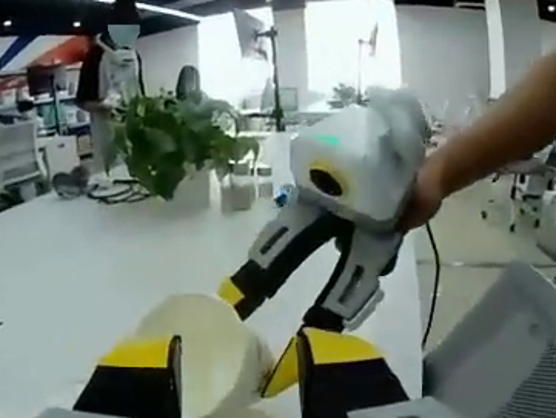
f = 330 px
Not the length, the width: how wide is the potted plant located at (159, 136) (inches)? Answer: 11.0
Where along the depth axis is the potted plant located at (159, 136), counting from the camera (inches)? Answer: 29.1
